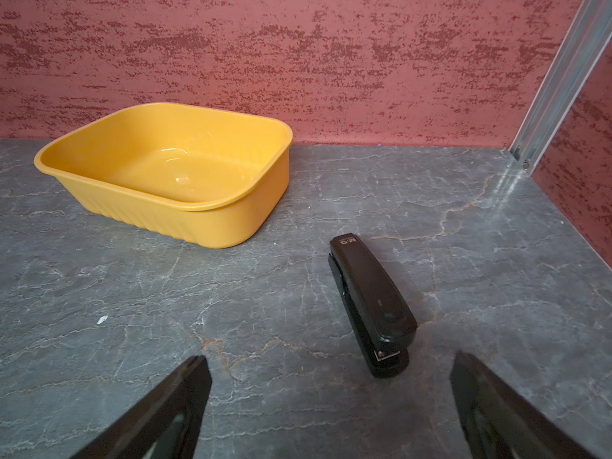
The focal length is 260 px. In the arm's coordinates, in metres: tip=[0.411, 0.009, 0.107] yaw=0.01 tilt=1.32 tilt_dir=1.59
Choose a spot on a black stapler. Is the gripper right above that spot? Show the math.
Black stapler: at (382, 319)
Spot straight below the gripper: (331, 438)
Gap right in the picture ≈ 0.032 m
Gap up in the picture ≈ 0.048 m
Picture right, in the arm's axes = (cos(yaw), sin(yaw)) = (cos(0.01), sin(0.01)) = (1.000, 0.010)
Picture up, in the arm's axes = (-sin(yaw), cos(yaw)) = (-0.010, 1.000)
Move = gap right × picture right + gap up × picture up = 0.032 × (1.000, 0.010) + 0.048 × (-0.010, 1.000) = (0.032, 0.048) m
New position = tip + move = (0.411, 0.009) + (0.032, 0.048) = (0.443, 0.057) m
Distance to move = √(0.032² + 0.048²) = 0.058 m
Lined up (within 0.02 m)? 0.058 ≥ 0.02, so no
